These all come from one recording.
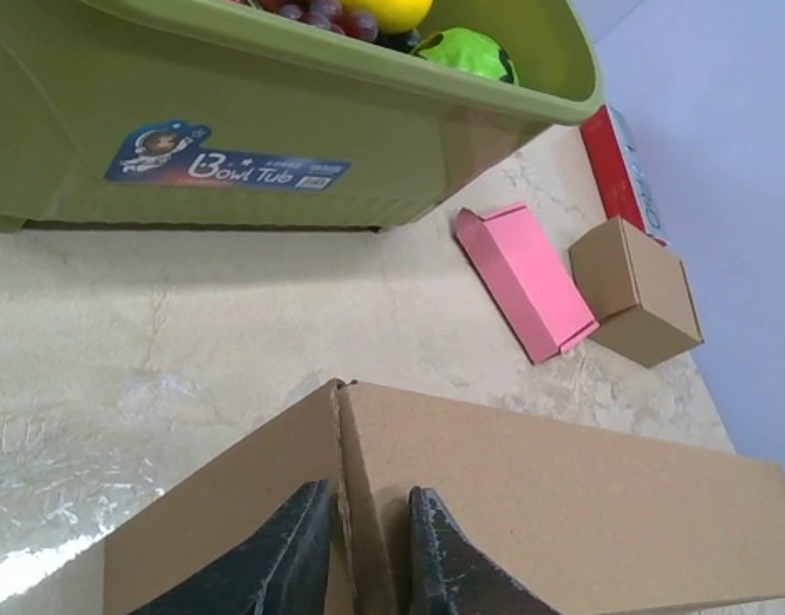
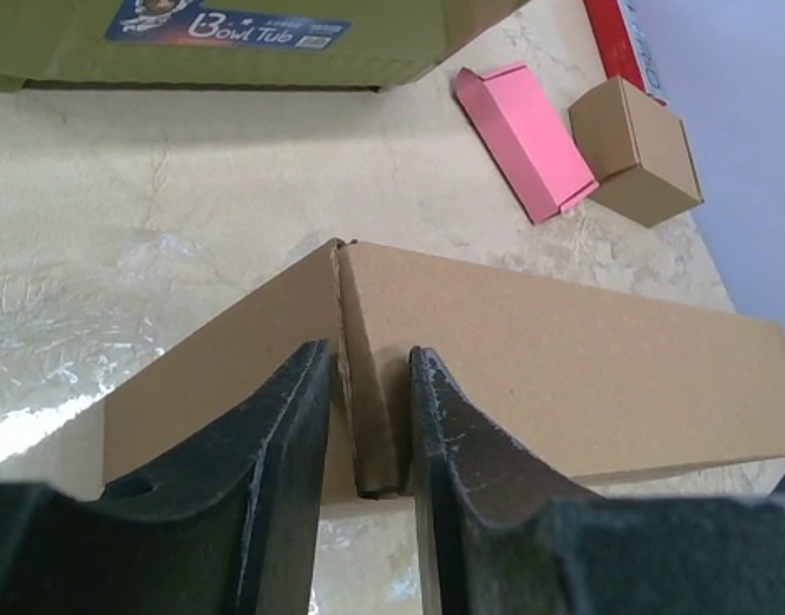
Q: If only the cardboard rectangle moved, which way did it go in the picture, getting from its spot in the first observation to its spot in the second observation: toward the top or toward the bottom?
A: Toward the top.
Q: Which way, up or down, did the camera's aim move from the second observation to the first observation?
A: Up.
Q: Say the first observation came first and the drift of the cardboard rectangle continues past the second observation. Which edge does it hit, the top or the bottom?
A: The top.
